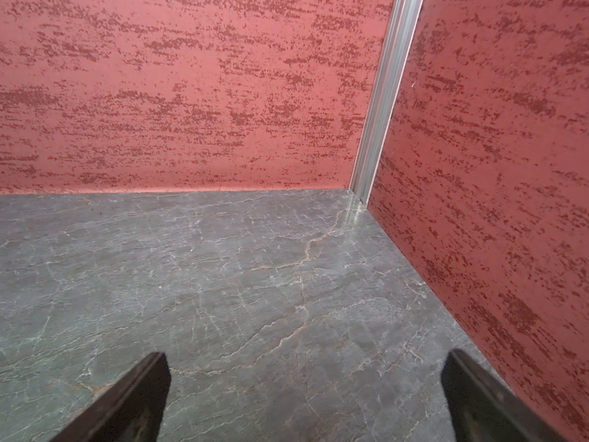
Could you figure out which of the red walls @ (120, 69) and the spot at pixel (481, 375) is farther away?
the red walls @ (120, 69)
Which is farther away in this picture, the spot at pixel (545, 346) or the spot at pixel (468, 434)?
the spot at pixel (545, 346)
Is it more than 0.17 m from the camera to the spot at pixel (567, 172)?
yes
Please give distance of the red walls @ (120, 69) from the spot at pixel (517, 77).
~0.492 m
